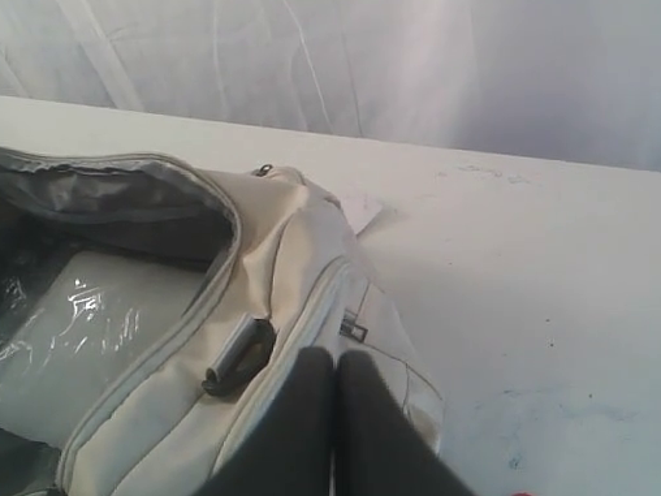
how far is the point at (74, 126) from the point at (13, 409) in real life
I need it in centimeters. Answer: 46.3
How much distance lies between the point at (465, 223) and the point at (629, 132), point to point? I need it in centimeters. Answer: 20.3
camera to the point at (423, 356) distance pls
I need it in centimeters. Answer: 50.9
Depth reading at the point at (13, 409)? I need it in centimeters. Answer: 49.2
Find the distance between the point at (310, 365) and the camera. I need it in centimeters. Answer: 10.8
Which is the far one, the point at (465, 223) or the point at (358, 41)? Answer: point at (358, 41)
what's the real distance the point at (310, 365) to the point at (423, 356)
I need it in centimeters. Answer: 41.4
